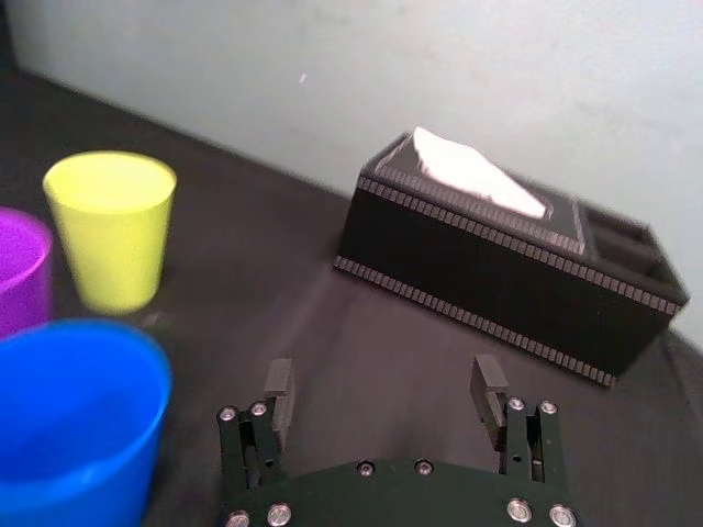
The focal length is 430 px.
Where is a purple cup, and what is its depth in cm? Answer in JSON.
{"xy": [25, 236], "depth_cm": 20.0}
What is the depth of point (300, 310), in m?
0.317
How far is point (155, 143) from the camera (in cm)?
47.5
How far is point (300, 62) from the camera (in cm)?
69.5
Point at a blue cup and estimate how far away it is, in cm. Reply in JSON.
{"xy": [86, 383], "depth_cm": 17.2}
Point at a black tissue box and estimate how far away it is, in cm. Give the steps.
Pixel: (577, 286)
Endpoints: (356, 189), (668, 324)
Size in the image = √((668 - 356)² + (324 - 189)²) = 340 px
True size ≈ 23.3 cm
Distance = focal length × true size / size in the image = 430 × 23.3 / 340 = 29.5 cm
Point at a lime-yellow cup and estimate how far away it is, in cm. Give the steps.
Pixel: (111, 198)
Endpoints: (89, 307), (114, 152)
Size in the image = √((114 - 89)² + (307 - 152)²) = 157 px
True size ≈ 9.8 cm
Distance = focal length × true size / size in the image = 430 × 9.8 / 157 = 26.8 cm
